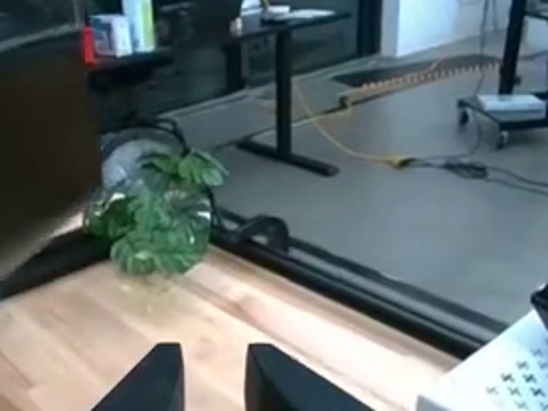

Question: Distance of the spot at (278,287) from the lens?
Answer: about 0.72m

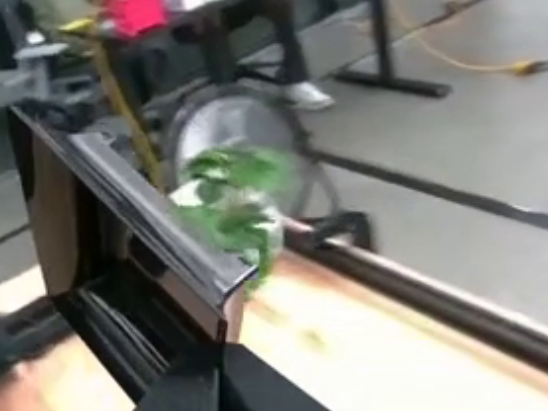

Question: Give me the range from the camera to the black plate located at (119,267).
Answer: about 0.12m

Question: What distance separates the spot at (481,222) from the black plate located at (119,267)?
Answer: about 2.19m

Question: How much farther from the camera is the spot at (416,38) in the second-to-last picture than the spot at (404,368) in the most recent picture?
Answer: 4.87m

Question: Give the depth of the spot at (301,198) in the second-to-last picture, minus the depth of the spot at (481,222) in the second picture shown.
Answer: 0.92m

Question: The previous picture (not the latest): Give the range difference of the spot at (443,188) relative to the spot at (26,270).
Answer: about 2.45m

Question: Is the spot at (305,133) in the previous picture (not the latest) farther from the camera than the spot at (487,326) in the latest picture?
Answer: yes

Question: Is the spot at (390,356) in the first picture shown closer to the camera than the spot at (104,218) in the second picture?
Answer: no

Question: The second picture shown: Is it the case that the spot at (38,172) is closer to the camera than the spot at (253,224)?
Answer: yes

